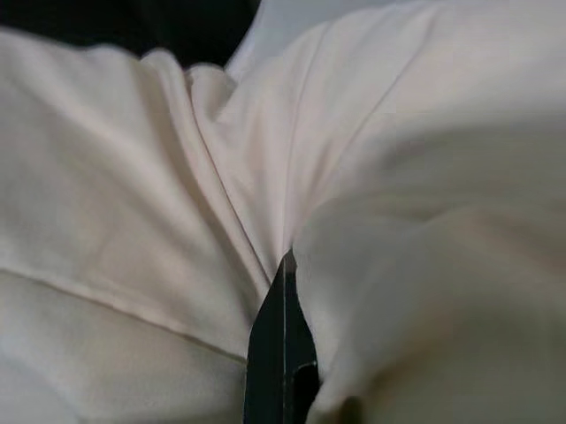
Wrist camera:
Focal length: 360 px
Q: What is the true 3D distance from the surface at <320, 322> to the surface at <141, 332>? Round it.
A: Approx. 4 centimetres
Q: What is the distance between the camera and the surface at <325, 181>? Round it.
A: Approx. 10 centimetres
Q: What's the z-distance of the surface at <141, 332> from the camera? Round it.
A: Approx. 8 centimetres
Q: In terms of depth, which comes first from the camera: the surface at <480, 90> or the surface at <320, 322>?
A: The surface at <320, 322>
